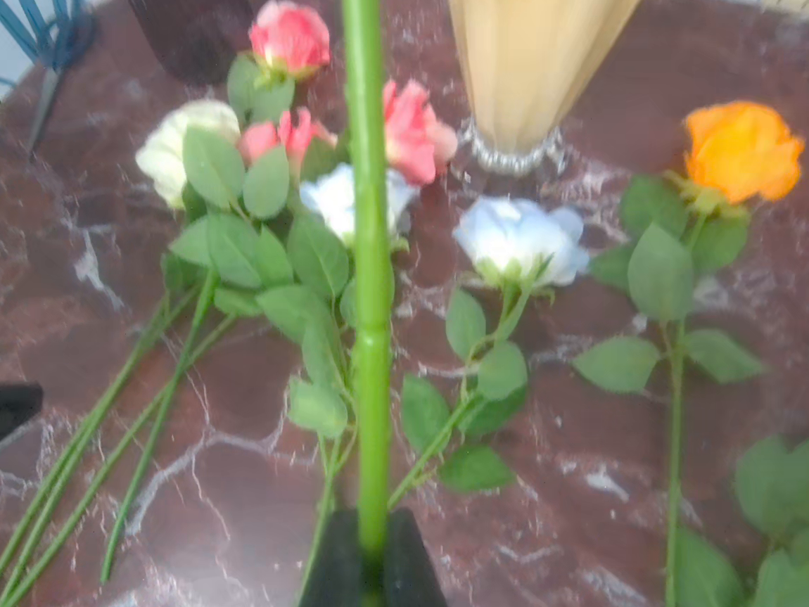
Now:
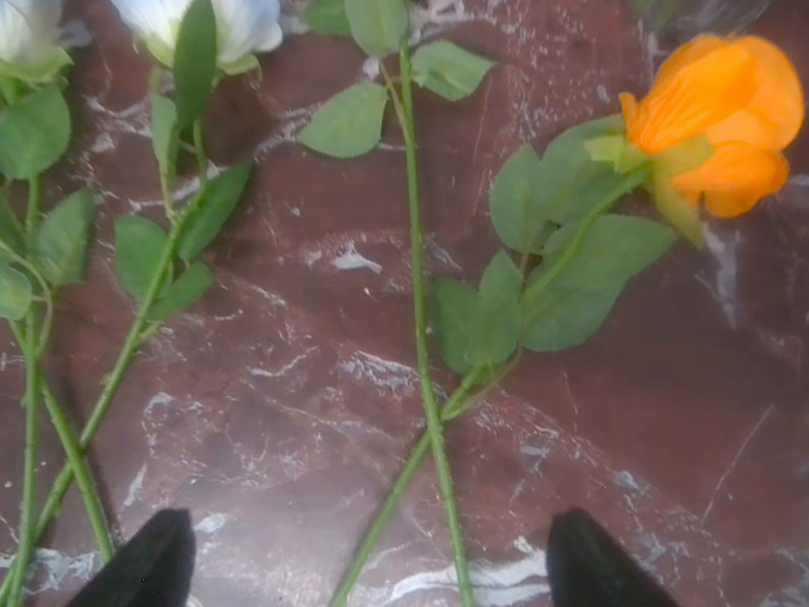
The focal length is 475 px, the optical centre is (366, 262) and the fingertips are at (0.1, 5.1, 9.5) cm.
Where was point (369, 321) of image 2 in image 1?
[610, 542]
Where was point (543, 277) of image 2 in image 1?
[794, 570]
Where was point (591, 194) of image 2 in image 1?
out of view
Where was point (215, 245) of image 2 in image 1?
[493, 430]
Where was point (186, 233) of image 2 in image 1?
[467, 411]
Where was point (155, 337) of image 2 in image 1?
[421, 486]
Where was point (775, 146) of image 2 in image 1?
out of view
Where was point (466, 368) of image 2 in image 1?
out of view
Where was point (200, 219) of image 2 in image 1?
[481, 403]
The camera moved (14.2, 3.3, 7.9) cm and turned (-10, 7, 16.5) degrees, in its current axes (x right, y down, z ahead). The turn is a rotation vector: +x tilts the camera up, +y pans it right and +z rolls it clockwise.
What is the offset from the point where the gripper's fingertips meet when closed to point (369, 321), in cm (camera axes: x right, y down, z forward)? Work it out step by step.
Match in image 1: (610, 542)
Lens distortion: small
Corrected for the turn = (610, 542) rotated by (10, -7, -16.5) degrees = (577, 368)
Disparity in x = 577 − 369 = 208 px
Pixels from centre = 577 − 366 = 211 px
Depth = (focal length × move right − pixels from centre × move ahead) / disparity = (475 × 14.2 − 211 × 7.9) / 208 = (6745 − 1666.9) / 208 = 5078.1 / 208 = 24.4 cm
Right of the camera ≈ 0.1 cm
Down from the camera ≈ 2.8 cm
Offset = (right, down, depth) − fingertips = (0.1, 2.8, 24.4) − (0.1, 5.1, 9.5) = (0.0, -2.3, 14.9) cm
Would closing now pinch that exact spot? no
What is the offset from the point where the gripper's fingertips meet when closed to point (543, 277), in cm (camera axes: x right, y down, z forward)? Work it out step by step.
Match in image 1: (794, 570)
Lens distortion: small
Corrected for the turn = (794, 570) rotated by (10, -7, -16.5) degrees = (722, 340)
Disparity in x = 722 − 543 = 179 px
Pixels from centre = 722 − 366 = 356 px
Depth = (focal length × move right − pixels from centre × move ahead) / disparity = (475 × 14.2 − 356 × 7.9) / 179 = (6745 − 2812.4) / 179 = 3932.6 / 179 = 22.0 cm
Right of the camera = (x − centre x) × depth / focal length = (543 − 366) × 22.0 / 475 = 8.2 cm
Down from the camera = (y − centre y) × depth / focal length = (277 − 262) × 22.0 / 475 = 0.7 cm
Offset = (right, down, depth) − fingertips = (8.2, 0.7, 22.0) − (0.1, 5.1, 9.5) = (8.1, -4.4, 12.5) cm
Would closing now pinch that exact spot? no
